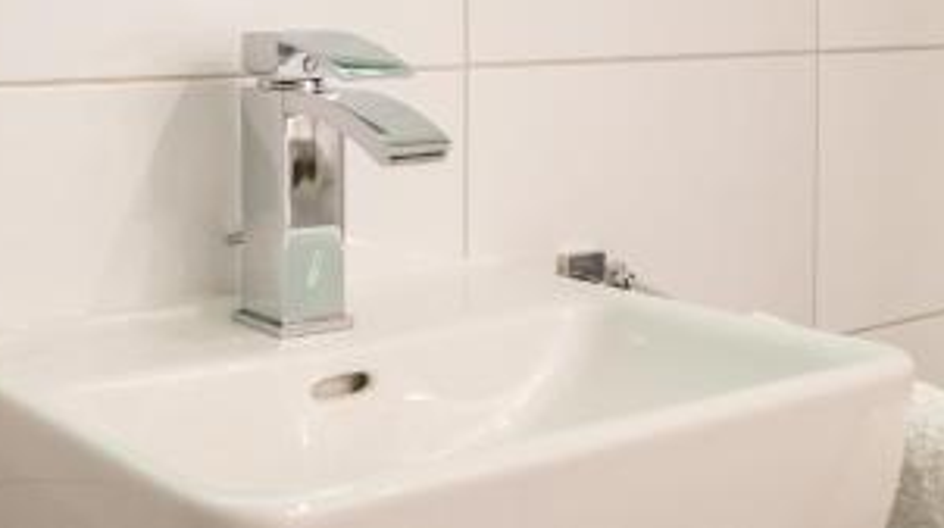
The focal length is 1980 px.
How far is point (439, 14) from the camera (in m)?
1.28
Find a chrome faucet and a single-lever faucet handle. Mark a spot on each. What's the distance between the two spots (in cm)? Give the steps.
Chrome faucet: pixel (311, 170), depth ≈ 113.4 cm
Single-lever faucet handle: pixel (317, 57), depth ≈ 110.9 cm
Offset across the image ≈ 6.5 cm
Depth offset = 113.4 - 110.9 = 2.5 cm
Straight-line distance = sqrt(offset across the image^2 + depth offset^2) = sqrt(6.5^2 + 2.5^2) = 7.0 cm
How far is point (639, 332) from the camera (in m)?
1.16
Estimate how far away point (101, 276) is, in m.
1.15
